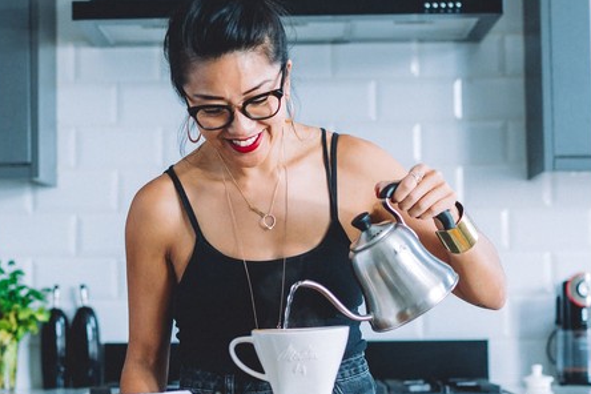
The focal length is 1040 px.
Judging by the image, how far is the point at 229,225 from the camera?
1.81 meters

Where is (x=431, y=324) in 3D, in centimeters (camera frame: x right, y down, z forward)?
(43, 40, 323)

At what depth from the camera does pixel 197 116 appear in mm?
1651

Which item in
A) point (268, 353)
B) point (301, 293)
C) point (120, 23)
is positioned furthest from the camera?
point (120, 23)

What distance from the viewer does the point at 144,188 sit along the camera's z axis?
72.0 inches

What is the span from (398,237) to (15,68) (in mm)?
2121

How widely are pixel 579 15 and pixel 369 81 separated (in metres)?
0.67

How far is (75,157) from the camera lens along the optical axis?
328 cm

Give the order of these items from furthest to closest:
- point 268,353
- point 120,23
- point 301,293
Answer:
1. point 120,23
2. point 301,293
3. point 268,353

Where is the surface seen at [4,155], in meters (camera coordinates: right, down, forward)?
(-0.85, -0.12, 3.02)

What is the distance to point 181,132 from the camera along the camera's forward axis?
9.51 feet

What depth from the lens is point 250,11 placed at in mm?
1676

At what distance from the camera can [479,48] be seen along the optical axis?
3.31 meters

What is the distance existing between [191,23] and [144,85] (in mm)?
1671

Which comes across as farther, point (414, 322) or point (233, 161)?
point (414, 322)

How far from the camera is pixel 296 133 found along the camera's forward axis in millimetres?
1897

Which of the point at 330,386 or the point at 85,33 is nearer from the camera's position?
the point at 330,386

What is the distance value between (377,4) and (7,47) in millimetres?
1096

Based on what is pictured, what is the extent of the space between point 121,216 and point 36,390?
1.95ft

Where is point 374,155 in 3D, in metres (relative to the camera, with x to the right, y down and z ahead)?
(0.14, -0.07, 1.84)

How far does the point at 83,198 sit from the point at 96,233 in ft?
0.39

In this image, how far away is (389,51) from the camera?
10.9 feet
